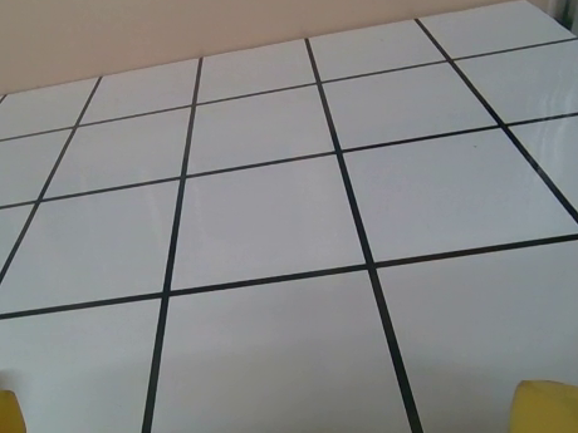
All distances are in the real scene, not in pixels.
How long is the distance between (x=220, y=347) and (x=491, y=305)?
0.380ft

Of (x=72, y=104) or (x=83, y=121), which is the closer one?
(x=83, y=121)

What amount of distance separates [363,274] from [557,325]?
0.080 meters

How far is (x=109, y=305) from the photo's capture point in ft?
0.783

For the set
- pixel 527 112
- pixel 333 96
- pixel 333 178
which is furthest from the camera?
pixel 333 96

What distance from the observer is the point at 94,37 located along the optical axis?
45.0 centimetres

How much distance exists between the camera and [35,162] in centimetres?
35.9

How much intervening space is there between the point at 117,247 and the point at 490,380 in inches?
7.69

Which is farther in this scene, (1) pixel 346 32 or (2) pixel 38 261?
(1) pixel 346 32

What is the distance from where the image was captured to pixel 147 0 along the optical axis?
43.5cm

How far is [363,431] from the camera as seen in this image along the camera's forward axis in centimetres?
17.7

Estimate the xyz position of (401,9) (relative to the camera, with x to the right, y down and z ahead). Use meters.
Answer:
(0.101, -0.188, 0.462)

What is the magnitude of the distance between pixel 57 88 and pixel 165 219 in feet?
0.876

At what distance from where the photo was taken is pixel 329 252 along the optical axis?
0.814 feet

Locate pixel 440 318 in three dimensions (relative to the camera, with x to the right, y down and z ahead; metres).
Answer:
(0.063, 0.042, 0.210)

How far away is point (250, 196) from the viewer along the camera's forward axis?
0.293 m

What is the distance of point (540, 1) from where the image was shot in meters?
0.468

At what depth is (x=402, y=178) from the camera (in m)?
0.286

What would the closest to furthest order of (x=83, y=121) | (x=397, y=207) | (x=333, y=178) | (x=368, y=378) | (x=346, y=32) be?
(x=368, y=378)
(x=397, y=207)
(x=333, y=178)
(x=83, y=121)
(x=346, y=32)

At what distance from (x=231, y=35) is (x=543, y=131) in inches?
11.14

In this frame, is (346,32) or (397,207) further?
(346,32)

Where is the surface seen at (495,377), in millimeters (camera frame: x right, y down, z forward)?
(76, 60, 187)

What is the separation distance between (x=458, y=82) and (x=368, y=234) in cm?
16.9
